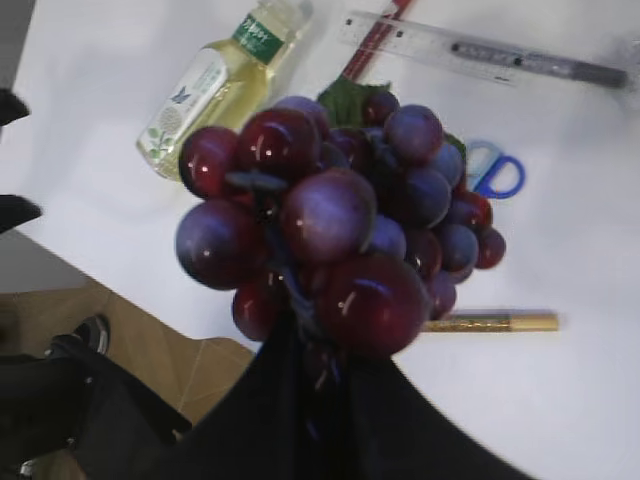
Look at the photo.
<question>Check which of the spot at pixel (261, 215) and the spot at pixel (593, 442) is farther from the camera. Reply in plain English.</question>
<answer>It's the spot at pixel (593, 442).</answer>
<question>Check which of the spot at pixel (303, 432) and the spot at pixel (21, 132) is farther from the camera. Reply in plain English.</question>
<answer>The spot at pixel (21, 132), it's more distant.</answer>
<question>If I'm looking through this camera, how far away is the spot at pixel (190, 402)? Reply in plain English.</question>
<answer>Roughly 154.8 centimeters.</answer>
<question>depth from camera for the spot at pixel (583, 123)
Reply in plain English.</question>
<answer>That's 36.8 centimeters.</answer>
